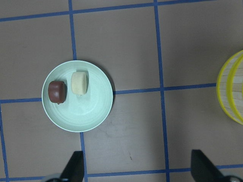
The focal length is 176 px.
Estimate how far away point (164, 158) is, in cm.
51.1
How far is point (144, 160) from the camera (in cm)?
51.4
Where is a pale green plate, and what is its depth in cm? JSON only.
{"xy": [87, 114], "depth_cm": 51.2}
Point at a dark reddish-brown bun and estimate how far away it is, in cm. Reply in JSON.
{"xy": [57, 92], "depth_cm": 47.4}
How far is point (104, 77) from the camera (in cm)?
48.9
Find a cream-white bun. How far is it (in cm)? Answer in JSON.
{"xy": [79, 83], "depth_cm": 46.8}
